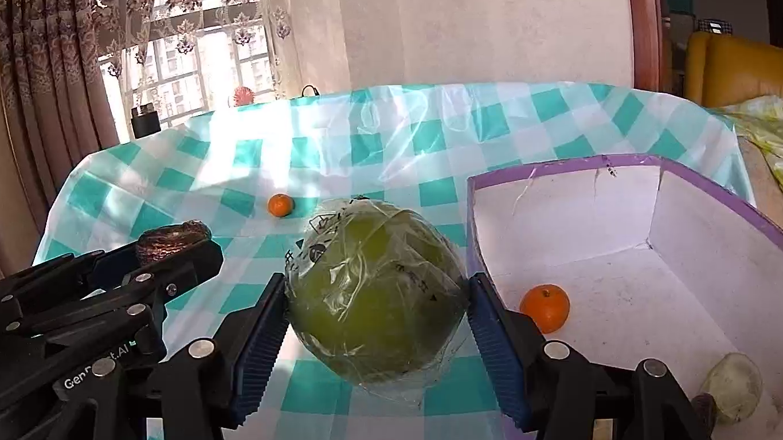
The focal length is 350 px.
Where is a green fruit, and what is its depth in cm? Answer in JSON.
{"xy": [378, 305], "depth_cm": 9.3}
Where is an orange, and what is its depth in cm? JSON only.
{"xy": [547, 305], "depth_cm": 25.7}
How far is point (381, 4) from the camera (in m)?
1.06
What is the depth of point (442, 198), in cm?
52.7
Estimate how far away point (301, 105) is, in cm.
60.8
